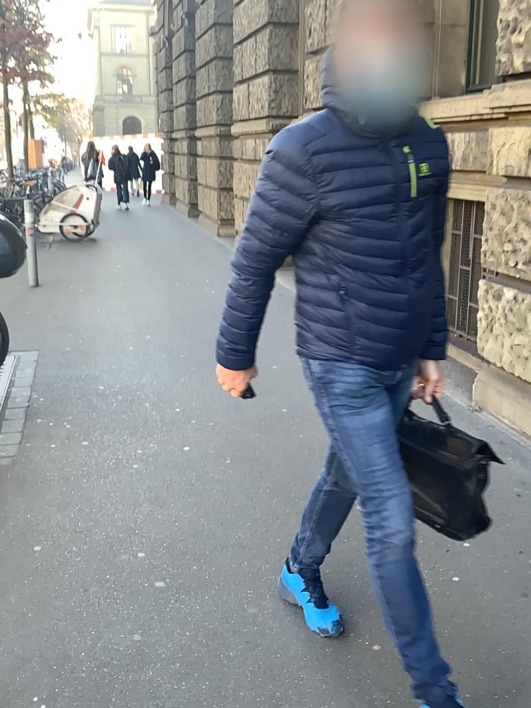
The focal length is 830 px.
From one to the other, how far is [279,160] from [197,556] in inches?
62.9

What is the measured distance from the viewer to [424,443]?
242 centimetres

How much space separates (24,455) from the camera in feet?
13.1

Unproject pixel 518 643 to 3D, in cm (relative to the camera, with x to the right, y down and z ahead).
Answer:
(76, 86, 250)

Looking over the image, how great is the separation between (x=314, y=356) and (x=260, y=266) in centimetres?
27

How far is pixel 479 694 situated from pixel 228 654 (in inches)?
27.9

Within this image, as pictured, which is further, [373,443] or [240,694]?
[240,694]

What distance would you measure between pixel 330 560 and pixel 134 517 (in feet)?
2.72

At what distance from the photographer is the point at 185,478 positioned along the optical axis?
3712 mm

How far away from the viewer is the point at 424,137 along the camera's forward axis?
7.06 feet

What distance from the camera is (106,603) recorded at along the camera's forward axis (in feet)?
8.88

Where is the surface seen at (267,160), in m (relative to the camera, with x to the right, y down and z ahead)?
(0.01, -0.47, 2.03)

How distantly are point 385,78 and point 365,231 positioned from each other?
37cm

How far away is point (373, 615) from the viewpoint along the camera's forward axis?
2623 mm

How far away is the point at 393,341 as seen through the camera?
2168 millimetres

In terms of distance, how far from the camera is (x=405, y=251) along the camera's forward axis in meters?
2.14

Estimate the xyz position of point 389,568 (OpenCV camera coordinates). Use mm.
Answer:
(315, 544, 2126)

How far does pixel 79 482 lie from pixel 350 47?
2405mm

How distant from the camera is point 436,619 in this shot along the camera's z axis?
8.67 feet
